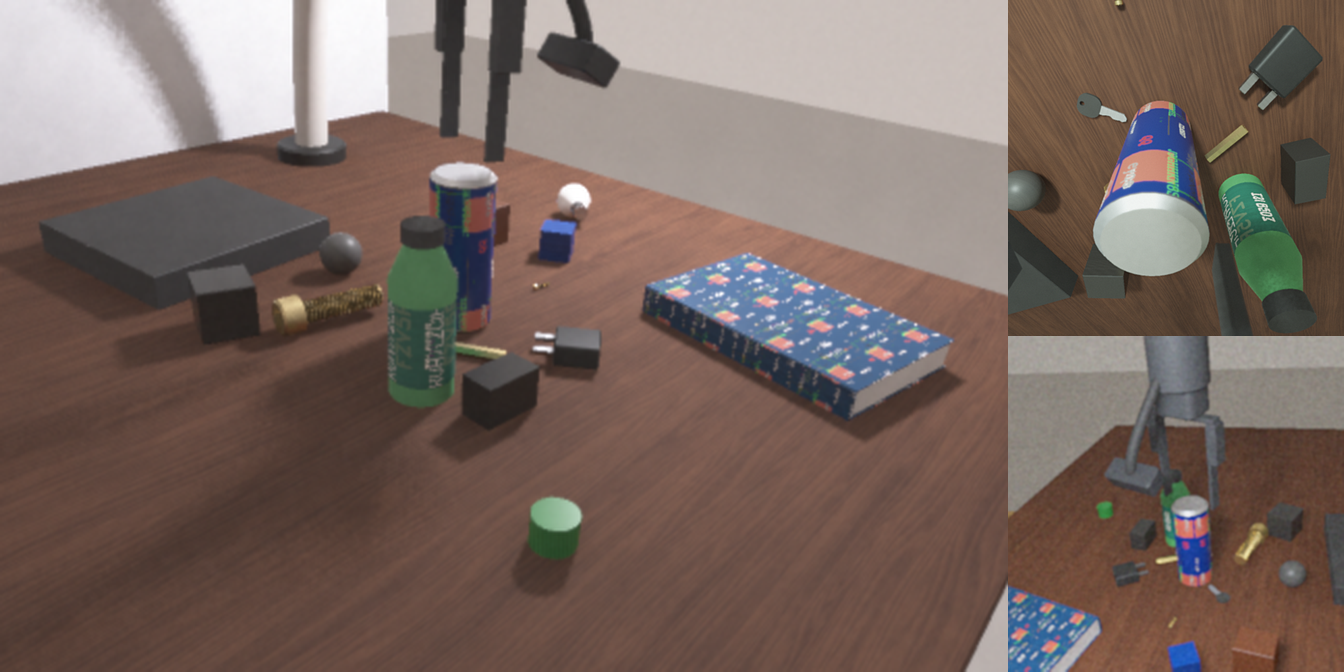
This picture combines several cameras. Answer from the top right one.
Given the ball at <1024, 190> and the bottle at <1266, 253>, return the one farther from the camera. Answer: The ball
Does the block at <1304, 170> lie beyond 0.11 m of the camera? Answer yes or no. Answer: Yes
